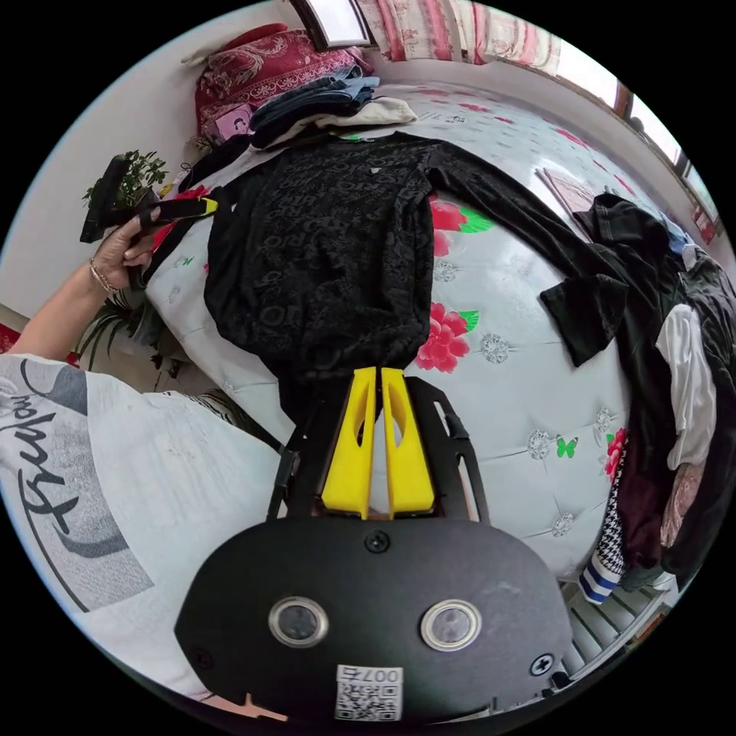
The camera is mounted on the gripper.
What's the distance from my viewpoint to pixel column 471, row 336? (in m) That's 0.228 m.
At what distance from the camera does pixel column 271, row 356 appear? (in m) 0.251 m from the camera.
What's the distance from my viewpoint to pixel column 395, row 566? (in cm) That's 3.8 cm.
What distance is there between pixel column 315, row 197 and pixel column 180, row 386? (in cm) The distance is about 162.1 cm.
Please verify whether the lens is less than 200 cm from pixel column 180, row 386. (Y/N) Y.
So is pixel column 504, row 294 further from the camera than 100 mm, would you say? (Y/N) Y.
